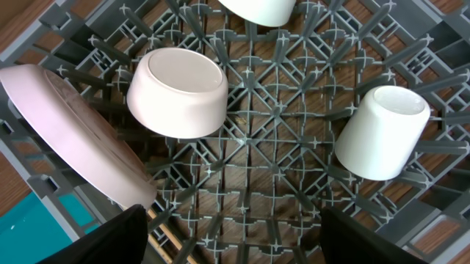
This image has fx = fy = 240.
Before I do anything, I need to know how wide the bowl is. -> 0.103 m.
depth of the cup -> 0.228 m.
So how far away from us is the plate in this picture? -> 0.165 m.
